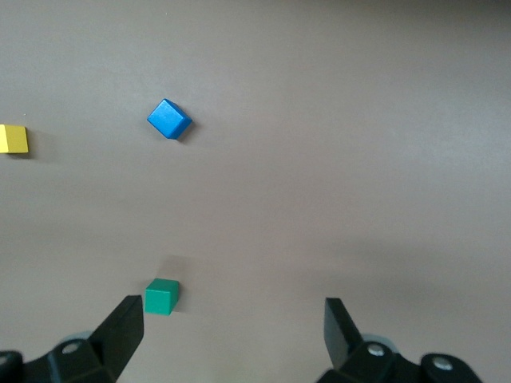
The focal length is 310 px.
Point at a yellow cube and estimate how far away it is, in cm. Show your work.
Pixel: (13, 135)
Edges: (14, 125), (14, 152)
Apparent size = 152 - 125 = 27 px
Real size ≈ 5.1 cm
Depth = focal length × real size / apparent size = 310 × 5.1 / 27 = 58.6 cm
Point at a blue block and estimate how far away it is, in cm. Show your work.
Pixel: (168, 117)
Edges: (159, 130), (179, 109)
Apparent size = √((179 - 159)² + (130 - 109)²) = 29 px
Real size ≈ 5.1 cm
Depth = focal length × real size / apparent size = 310 × 5.1 / 29 = 54.5 cm
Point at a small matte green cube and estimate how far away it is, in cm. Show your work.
Pixel: (162, 293)
Edges: (162, 279), (162, 314)
Apparent size = 314 - 279 = 35 px
Real size ≈ 6.6 cm
Depth = focal length × real size / apparent size = 310 × 6.6 / 35 = 58.5 cm
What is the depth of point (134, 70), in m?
0.568
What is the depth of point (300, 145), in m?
0.576
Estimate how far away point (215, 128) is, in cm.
57.8
